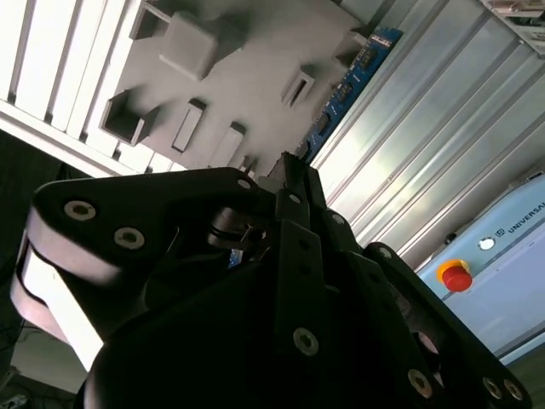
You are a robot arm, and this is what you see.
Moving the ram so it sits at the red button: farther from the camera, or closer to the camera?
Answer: farther
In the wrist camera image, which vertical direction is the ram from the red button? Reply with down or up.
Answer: up
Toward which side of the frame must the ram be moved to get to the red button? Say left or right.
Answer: right
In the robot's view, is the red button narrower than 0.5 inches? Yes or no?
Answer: no
